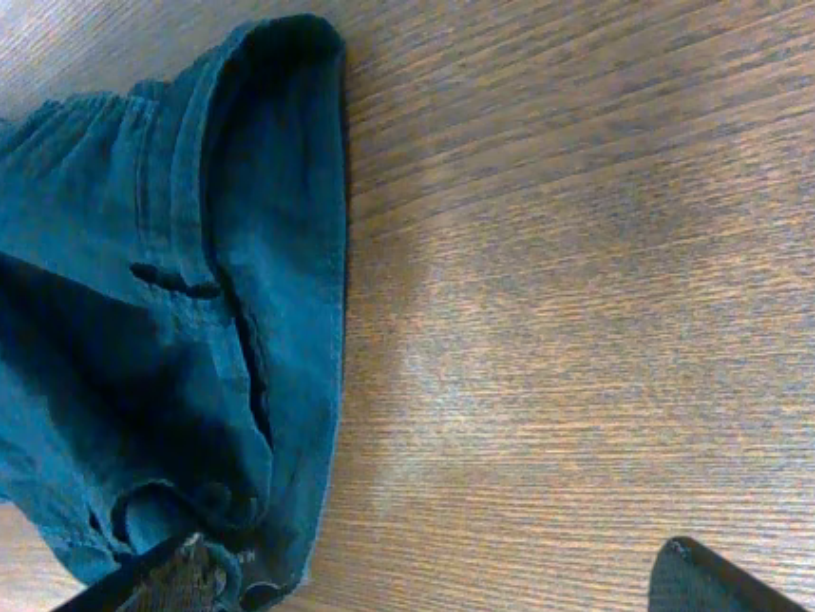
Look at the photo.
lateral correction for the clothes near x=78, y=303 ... Left.
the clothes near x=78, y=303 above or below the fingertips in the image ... Above.
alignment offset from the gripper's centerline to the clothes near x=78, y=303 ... Left 16.4 cm, down 3.1 cm.
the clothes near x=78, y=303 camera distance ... 28.3 cm.
